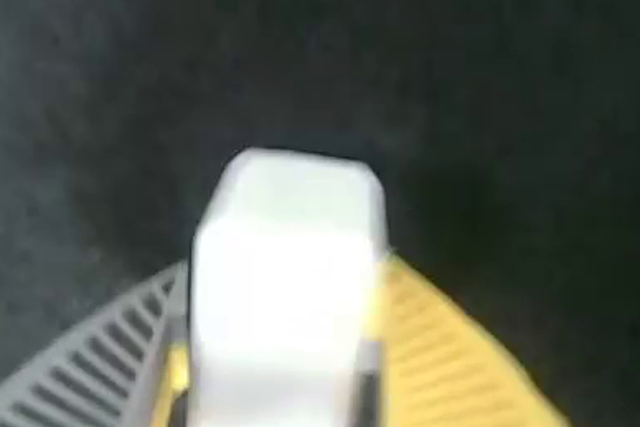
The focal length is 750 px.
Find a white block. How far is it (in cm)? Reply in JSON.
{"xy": [289, 249], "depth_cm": 9.6}
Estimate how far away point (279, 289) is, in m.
0.099
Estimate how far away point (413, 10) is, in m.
0.104
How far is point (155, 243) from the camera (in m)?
0.118
